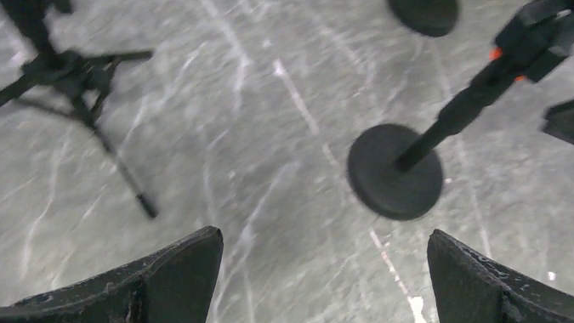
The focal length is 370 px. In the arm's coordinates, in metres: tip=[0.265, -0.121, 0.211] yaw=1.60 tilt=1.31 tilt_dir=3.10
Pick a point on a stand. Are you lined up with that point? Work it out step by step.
Stand: pixel (423, 4)
Going straight down, the gripper lands at: (269, 297)
Error right in the picture ~ 0.165 m
Error up in the picture ~ 0.383 m
Picture right, in the arm's axes = (cos(yaw), sin(yaw)) = (cos(1.60), sin(1.60)) = (-0.029, 1.000)
Picture up, in the arm's axes = (-sin(yaw), cos(yaw)) = (-1.000, -0.029)
Move = error right * picture right + error up * picture up = 0.165 * (-0.029, 1.000) + 0.383 * (-1.000, -0.029) = (-0.388, 0.154) m
Goal = tip + move = (0.265, -0.121) + (-0.388, 0.154) = (-0.123, 0.033) m
Distance to move = sqrt((-0.388)**2 + 0.154**2) = 0.417 m
Lined up (within 0.02 m)? 0.417 >= 0.02, so no
